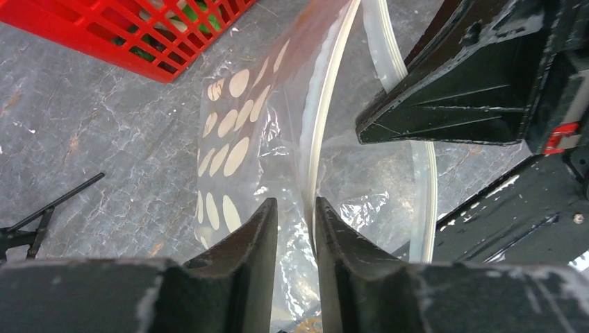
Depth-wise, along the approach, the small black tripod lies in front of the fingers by 7.3 cm.
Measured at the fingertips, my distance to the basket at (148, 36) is 23.1 cm.
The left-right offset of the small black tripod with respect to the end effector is 31.5 cm to the left.
